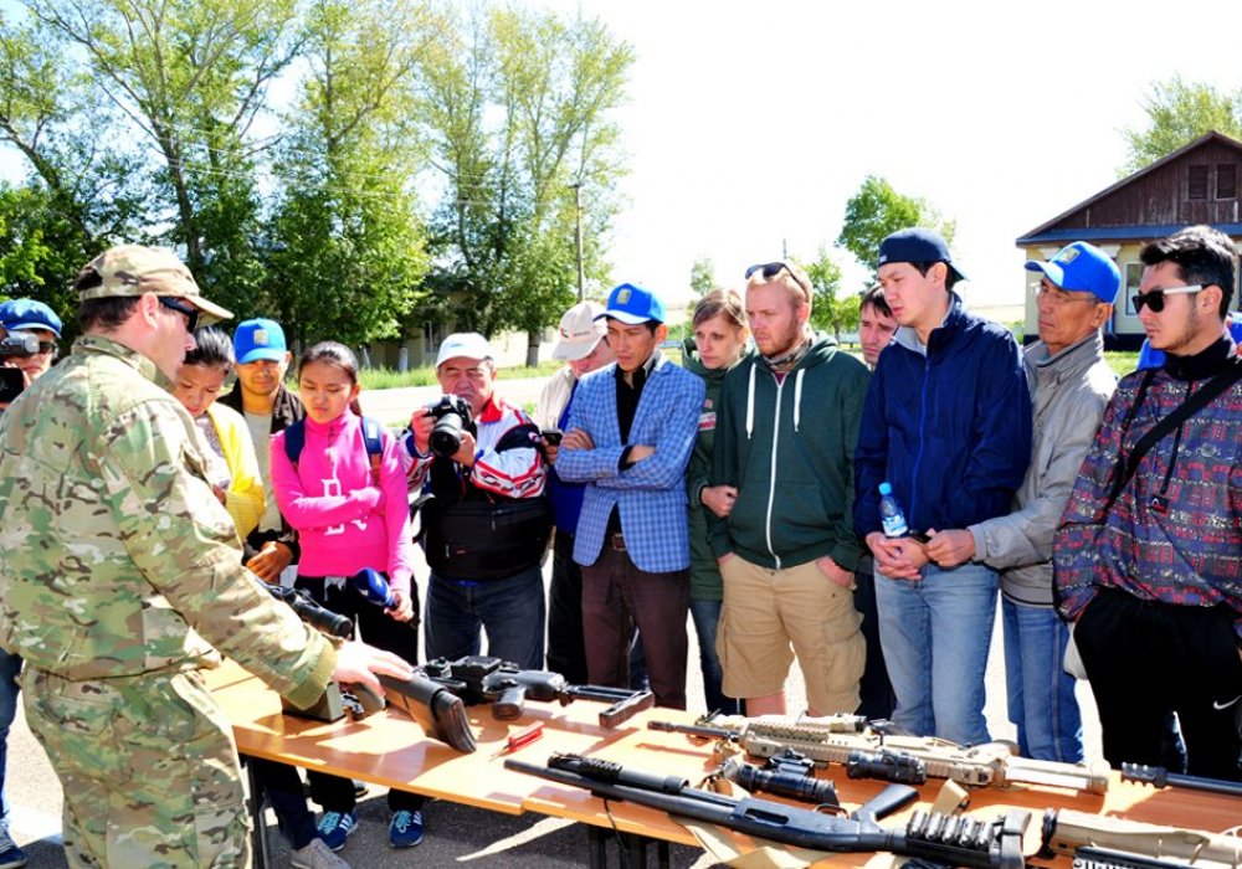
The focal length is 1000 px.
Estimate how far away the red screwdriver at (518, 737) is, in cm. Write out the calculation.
Edge pixels: (497, 755), (543, 732)
Real span across the line of sight ≈ 14.6 cm
Span in the image = sqrt((543 - 497)^2 + (755 - 732)^2) = 51 px
Depth = focal length * real span / span in the image = 1000 * 14.6 / 51 = 286.3 cm
